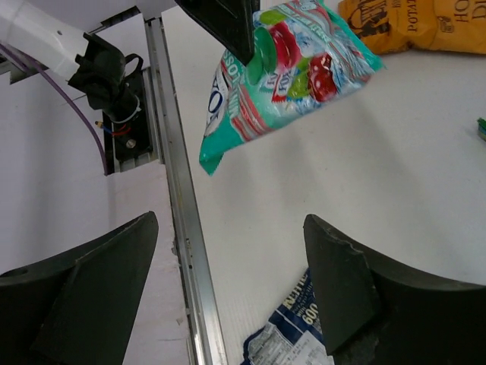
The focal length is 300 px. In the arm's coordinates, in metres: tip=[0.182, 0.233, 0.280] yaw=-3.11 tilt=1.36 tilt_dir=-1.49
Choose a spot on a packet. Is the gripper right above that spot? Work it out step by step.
Packet: pixel (309, 62)
Where the gripper would land: (285, 291)
Error right in the picture ≈ 0.050 m
Error up in the picture ≈ 0.123 m
Picture right, in the arm's axes = (cos(yaw), sin(yaw)) = (cos(-3.11), sin(-3.11)) = (-1.000, -0.032)
Picture up, in the arm's axes = (-sin(yaw), cos(yaw)) = (0.032, -1.000)
Move = error right × picture right + error up × picture up = 0.050 × (-1.000, -0.032) + 0.123 × (0.032, -1.000) = (-0.046, -0.125) m
Target = tip + move = (0.182, 0.233) + (-0.046, -0.125) = (0.136, 0.108) m
Distance to move = √((-0.046)² + (-0.125)²) = 0.133 m
Lined up (within 0.02 m)? 0.133 ≥ 0.02, so no
